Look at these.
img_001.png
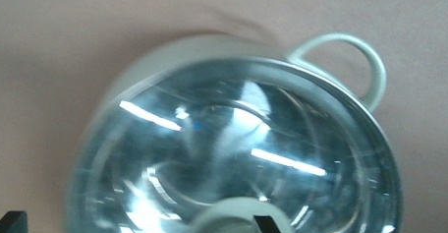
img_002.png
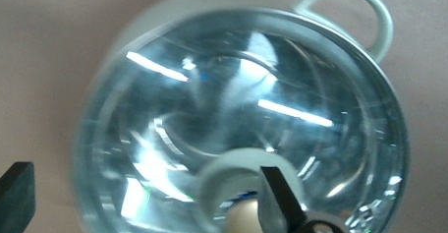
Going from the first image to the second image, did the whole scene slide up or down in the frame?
up

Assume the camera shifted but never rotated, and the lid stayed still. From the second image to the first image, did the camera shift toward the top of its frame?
yes

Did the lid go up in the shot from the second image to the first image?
no

